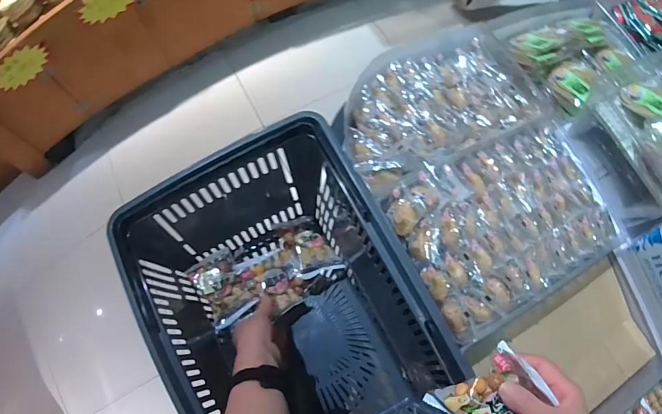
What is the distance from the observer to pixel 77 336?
3.970ft

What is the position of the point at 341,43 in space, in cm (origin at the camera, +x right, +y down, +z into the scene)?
(2.7, -61.7, 149.1)

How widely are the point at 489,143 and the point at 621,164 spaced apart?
0.704ft

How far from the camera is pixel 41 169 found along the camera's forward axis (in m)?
1.331

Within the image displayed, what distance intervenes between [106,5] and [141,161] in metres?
0.575

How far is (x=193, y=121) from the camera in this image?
4.623ft

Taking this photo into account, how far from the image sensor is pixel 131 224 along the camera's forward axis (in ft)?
1.652

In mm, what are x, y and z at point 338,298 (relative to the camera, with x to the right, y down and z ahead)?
(12, 152, 688)

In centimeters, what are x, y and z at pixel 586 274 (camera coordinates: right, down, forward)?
(35.7, 8.4, 50.2)

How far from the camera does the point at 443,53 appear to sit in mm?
590

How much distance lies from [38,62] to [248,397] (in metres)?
1.166

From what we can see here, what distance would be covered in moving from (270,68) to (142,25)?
500mm

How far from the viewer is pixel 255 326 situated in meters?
0.526

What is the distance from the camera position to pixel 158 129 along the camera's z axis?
1.406 metres

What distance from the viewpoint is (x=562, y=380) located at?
328 millimetres

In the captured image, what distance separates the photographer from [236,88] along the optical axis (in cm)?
145.8
